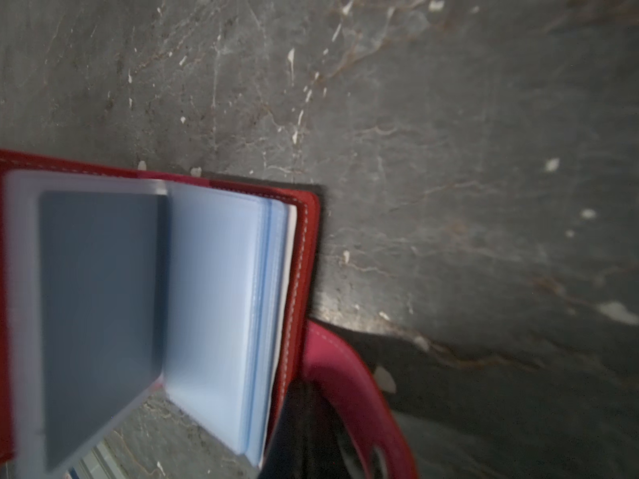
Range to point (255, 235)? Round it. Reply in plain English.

Close to 9 centimeters.

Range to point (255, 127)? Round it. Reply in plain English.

Close to 11 centimeters.

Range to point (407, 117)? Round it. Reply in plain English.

Close to 8 centimeters.

